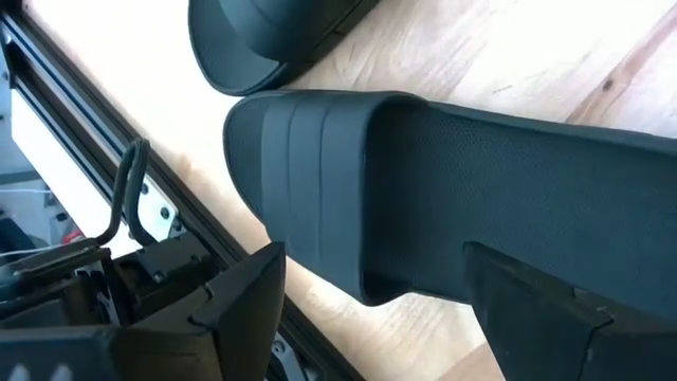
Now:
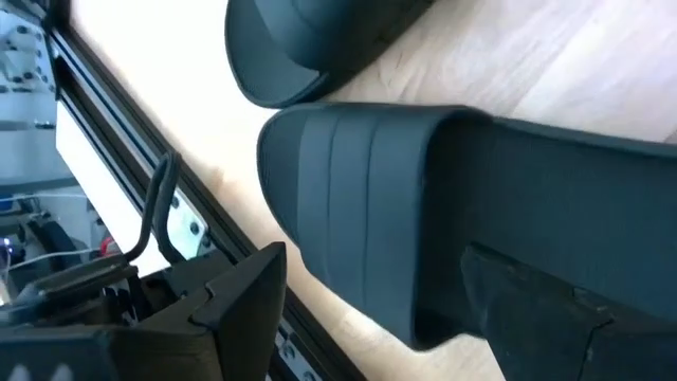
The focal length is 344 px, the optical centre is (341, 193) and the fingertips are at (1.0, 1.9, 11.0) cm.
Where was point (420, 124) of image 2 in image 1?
[362, 109]
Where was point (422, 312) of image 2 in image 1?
[370, 274]
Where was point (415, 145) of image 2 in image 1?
[357, 128]
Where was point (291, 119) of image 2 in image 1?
[254, 105]
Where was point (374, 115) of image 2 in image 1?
[326, 102]
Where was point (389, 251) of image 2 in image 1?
[340, 221]
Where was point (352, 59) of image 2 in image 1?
[310, 50]
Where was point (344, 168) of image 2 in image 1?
[300, 151]
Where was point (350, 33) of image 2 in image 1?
[305, 27]
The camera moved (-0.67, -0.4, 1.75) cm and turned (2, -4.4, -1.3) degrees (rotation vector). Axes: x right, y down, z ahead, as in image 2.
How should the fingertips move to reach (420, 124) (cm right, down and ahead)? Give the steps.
Match in image 1: (362, 109)
Lens distortion: small
With the camera's turn undone = (362, 109) rotated by (-2, 4.4, 1.3) degrees = (390, 122)
Shift in x = 390 - 420 = -30 px
Pixels from centre = 390 - 341 = 49 px
Depth = (focal length * move right - pixels from centre * move ahead) / shift = (344 * (-0.67) - 49 * 1.75) / (-30) = (-230.48 - 85.75) / (-30) = -316.23 / (-30) = 10.5 cm
Right of the camera = (x - centre x) * depth / focal length = (420 - 341) * 10.5 / 344 = 2.4 cm
Down from the camera = (y - centre y) * depth / focal length = (124 - 193) * 10.5 / 344 = -2.1 cm
Offset = (right, down, depth) - fingertips = (2.4, -2.1, 10.5) - (1.0, 1.9, 11.0) = (1.4, -4.0, -0.5) cm
Between the fingers? no
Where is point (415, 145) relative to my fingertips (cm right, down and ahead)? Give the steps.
Match in image 1: (357, 128)
Lens distortion: small
With the camera's turn undone = (357, 128) rotated by (-2, 4.4, 1.3) degrees = (385, 141)
Shift in x = 385 - 415 = -30 px
Pixels from centre = 385 - 341 = 44 px
Depth = (focal length * move right - pixels from centre * move ahead) / shift = (344 * (-0.67) - 44 * 1.75) / (-30) = (-230.48 - 77) / (-30) = -307.48 / (-30) = 10.2 cm
Right of the camera = (x - centre x) * depth / focal length = (415 - 341) * 10.2 / 344 = 2.2 cm
Down from the camera = (y - centre y) * depth / focal length = (145 - 193) * 10.2 / 344 = -1.4 cm
Offset = (right, down, depth) - fingertips = (2.2, -1.4, 10.2) - (1.0, 1.9, 11.0) = (1.2, -3.3, -0.8) cm
Between the fingers? no
